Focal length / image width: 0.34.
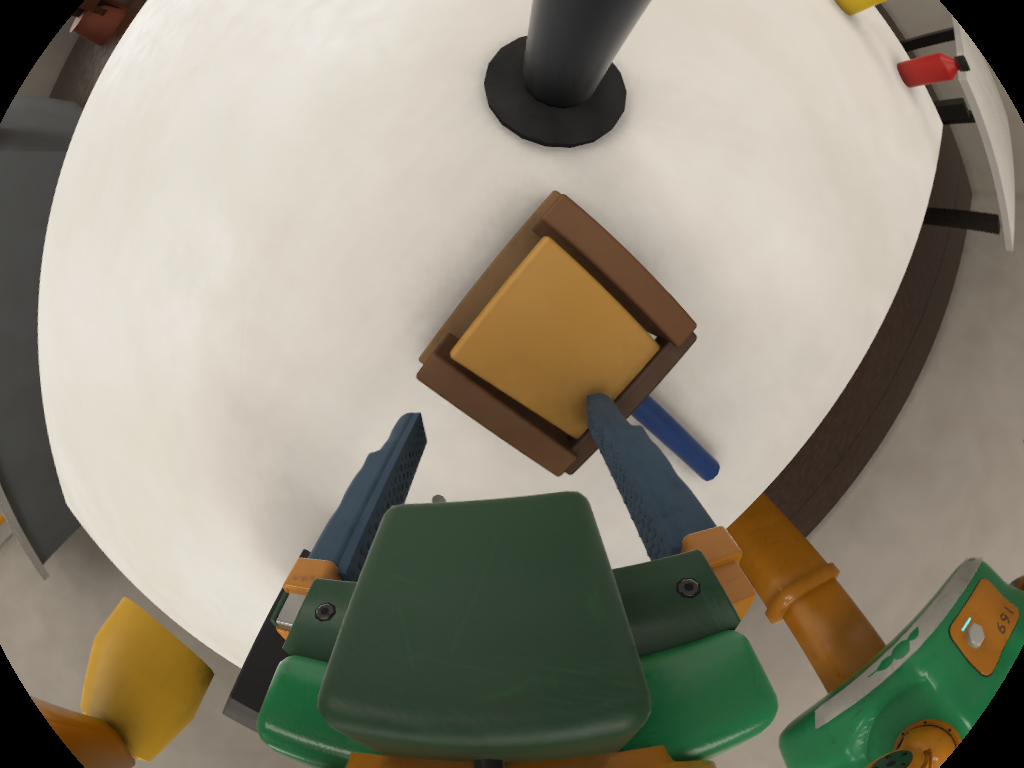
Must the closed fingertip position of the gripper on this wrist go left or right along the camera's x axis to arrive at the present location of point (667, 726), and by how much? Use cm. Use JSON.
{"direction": "right", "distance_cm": 2.4}

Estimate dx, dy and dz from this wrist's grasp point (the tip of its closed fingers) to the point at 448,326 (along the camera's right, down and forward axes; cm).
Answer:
(-3.6, -5.3, 4.5)

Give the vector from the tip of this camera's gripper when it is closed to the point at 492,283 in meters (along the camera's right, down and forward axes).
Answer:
(-0.008, -0.078, 0.037)

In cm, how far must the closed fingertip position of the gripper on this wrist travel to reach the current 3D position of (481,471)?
12.4

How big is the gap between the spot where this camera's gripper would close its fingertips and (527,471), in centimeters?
12.5

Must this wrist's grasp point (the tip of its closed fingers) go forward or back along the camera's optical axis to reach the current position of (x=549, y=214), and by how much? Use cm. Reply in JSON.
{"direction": "back", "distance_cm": 3.5}

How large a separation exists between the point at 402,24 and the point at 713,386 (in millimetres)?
391

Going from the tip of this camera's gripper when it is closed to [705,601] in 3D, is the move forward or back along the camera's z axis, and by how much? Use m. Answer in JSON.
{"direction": "back", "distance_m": 0.123}

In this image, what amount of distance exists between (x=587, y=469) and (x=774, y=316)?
0.217 meters

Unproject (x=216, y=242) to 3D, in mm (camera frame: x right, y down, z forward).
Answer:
(-251, -120, 201)

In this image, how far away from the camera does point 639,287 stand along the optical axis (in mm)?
144

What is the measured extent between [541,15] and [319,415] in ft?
1.000

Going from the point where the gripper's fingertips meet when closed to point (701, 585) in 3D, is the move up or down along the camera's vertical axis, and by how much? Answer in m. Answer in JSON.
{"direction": "down", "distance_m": 0.019}

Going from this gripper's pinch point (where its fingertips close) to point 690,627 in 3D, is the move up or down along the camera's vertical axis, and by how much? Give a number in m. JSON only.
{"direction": "down", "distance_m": 0.022}

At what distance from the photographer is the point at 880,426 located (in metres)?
1.264

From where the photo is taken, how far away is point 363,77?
16.8 cm

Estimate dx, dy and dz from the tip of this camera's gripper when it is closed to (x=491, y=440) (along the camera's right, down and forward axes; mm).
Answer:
(-13, 27, 100)

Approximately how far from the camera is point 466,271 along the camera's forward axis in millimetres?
224

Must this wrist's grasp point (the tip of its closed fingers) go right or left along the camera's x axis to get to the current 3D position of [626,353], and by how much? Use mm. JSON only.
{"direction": "right", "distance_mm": 58}

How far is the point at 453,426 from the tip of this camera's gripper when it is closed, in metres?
0.105
